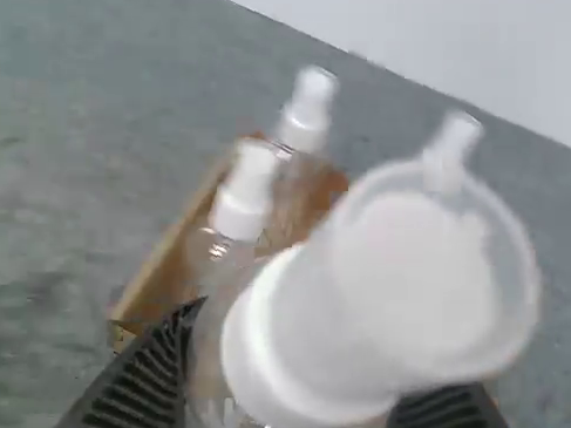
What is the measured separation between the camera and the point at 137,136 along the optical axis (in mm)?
457

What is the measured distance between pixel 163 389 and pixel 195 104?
1.372ft

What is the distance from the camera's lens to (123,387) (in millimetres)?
95

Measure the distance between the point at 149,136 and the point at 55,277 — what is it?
0.144 metres

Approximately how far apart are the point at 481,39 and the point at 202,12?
0.933ft

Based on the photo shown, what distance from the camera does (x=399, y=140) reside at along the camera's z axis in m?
0.522

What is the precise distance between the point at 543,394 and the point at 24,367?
36.0 centimetres

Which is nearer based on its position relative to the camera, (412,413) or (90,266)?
(412,413)

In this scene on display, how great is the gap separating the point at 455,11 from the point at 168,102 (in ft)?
0.950

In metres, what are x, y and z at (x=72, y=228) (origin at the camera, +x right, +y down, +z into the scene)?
(-0.156, 0.010, 0.400)

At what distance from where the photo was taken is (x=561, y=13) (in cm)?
47.5

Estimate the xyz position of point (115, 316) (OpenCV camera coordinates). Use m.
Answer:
(-0.095, 0.057, 0.306)

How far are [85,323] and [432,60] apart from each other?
41.9cm

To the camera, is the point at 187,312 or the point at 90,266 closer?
the point at 187,312

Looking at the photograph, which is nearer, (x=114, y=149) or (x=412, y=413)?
(x=412, y=413)

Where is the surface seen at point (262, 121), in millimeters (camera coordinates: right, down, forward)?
(-22, -87, 496)

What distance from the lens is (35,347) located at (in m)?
0.350

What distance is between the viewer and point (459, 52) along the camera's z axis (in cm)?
53.4

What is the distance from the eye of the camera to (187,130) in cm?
47.2

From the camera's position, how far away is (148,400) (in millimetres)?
94

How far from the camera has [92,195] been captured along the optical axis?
1.371 feet
